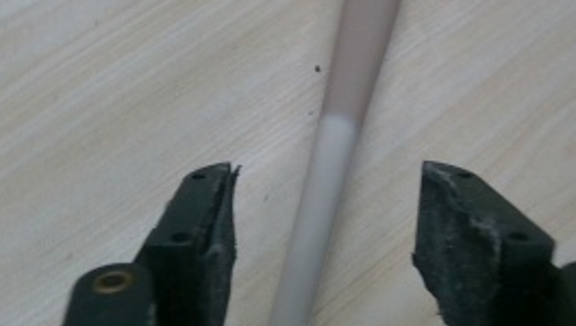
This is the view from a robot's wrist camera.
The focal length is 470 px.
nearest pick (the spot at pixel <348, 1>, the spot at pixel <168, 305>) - the spot at pixel <168, 305>
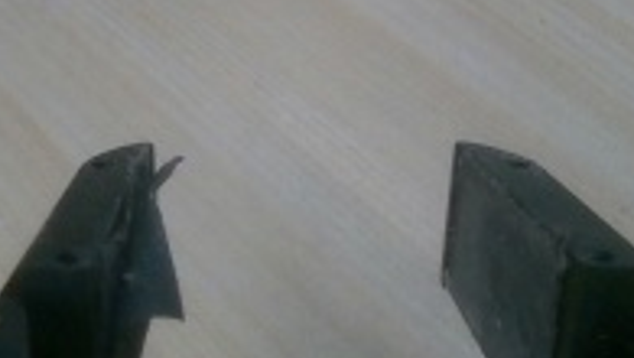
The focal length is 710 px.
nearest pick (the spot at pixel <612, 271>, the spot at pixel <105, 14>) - the spot at pixel <612, 271>
